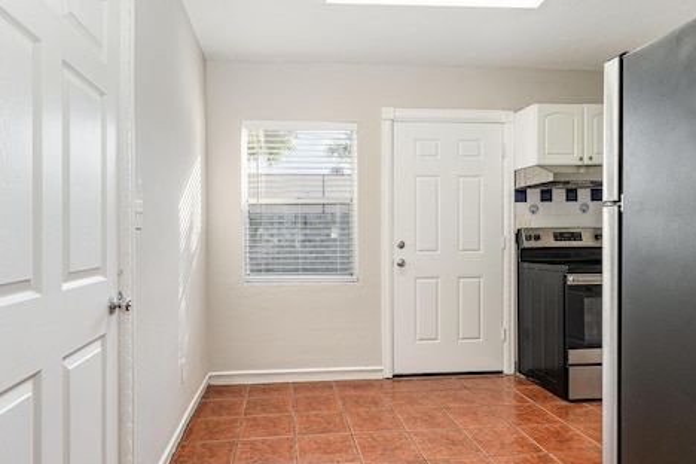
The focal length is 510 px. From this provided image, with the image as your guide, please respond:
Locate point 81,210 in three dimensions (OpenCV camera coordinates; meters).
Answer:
(-0.73, -0.06, 1.45)

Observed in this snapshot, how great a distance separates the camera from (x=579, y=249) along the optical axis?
4.13 metres

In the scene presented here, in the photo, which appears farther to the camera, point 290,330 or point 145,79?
point 290,330

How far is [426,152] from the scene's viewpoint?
161 inches

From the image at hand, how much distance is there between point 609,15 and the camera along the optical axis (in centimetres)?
320

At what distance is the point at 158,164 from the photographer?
7.97ft

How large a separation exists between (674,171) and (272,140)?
10.3 feet

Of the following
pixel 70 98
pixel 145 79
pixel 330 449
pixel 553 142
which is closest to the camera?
pixel 70 98

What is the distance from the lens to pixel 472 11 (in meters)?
3.14

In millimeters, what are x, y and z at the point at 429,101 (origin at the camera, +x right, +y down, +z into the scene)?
(652, -1038, 4121)

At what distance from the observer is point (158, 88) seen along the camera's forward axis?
2.43m

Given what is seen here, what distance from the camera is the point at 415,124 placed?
410 centimetres

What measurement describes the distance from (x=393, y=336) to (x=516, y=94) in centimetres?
221

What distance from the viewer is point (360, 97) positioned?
4.08 m

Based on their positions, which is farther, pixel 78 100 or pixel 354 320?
pixel 354 320

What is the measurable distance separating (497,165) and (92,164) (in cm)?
328

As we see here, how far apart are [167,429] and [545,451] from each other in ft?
6.31

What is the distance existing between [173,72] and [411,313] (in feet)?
8.02

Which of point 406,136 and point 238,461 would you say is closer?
point 238,461

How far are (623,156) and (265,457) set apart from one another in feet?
7.05

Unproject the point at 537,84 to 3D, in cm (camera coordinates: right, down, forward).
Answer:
(156, -122, 421)

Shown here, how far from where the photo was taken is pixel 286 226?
4.07 meters

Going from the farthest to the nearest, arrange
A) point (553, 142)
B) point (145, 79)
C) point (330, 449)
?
point (553, 142)
point (330, 449)
point (145, 79)
